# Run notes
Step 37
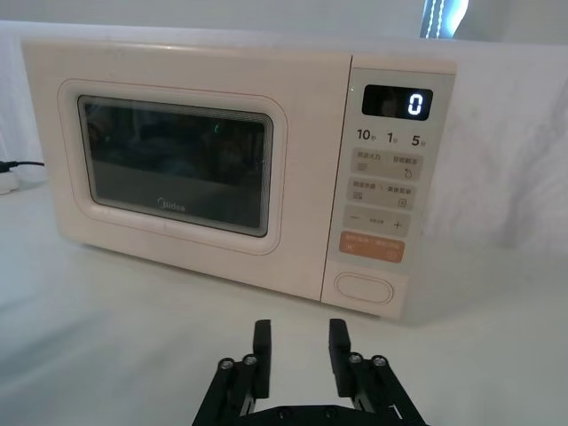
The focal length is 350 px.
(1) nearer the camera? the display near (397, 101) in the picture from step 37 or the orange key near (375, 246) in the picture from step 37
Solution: the display
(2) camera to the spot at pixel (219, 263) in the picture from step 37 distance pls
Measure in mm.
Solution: 389 mm
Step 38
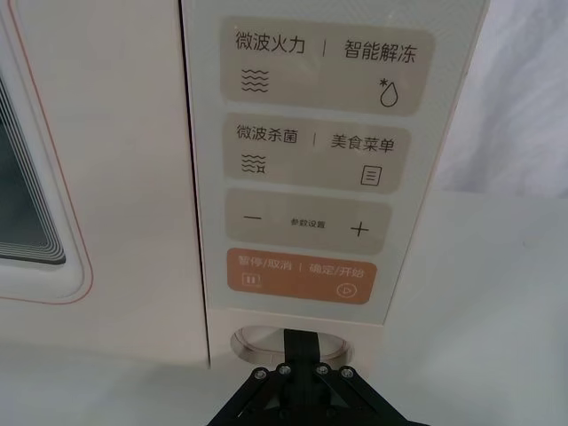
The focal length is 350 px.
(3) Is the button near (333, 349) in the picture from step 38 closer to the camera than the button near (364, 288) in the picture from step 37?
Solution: yes
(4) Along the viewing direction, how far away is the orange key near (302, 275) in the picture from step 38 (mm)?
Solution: 138 mm
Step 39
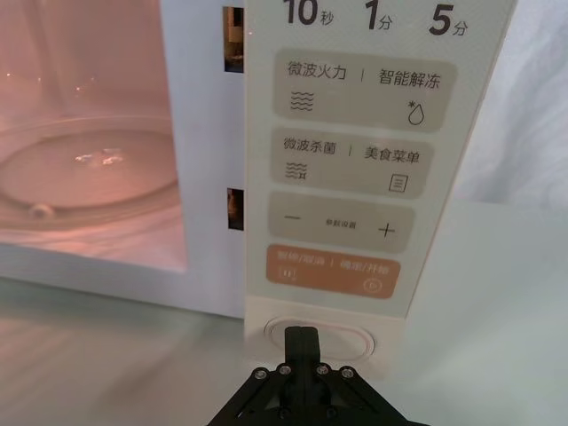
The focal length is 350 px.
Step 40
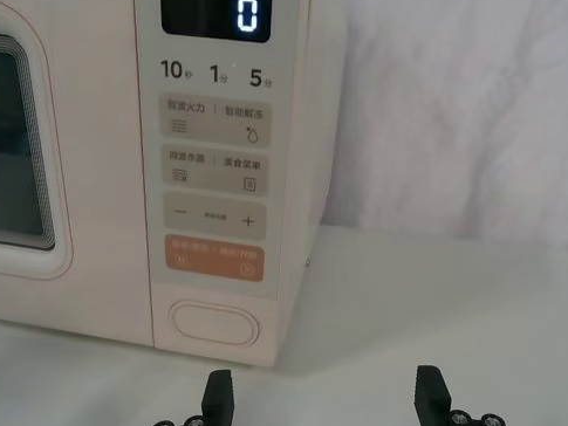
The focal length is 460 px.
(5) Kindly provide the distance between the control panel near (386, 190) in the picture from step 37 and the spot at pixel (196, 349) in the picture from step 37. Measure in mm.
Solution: 218 mm
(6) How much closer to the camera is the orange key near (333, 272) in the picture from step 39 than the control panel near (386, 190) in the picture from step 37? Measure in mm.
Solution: 146 mm
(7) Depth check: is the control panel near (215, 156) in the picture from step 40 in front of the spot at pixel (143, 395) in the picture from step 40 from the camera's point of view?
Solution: yes
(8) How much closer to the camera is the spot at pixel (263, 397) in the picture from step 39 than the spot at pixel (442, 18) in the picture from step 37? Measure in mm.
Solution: 418 mm
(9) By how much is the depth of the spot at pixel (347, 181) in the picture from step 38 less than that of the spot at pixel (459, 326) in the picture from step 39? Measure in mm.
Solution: 134 mm
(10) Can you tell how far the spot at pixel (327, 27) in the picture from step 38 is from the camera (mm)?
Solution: 91 mm
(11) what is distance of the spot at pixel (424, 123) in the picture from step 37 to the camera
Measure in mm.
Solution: 275 mm
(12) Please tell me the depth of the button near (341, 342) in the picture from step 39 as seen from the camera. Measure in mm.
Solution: 180 mm
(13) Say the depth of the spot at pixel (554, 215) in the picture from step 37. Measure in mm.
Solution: 572 mm
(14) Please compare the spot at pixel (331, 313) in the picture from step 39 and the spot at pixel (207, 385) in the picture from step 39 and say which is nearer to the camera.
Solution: the spot at pixel (331, 313) in the picture from step 39
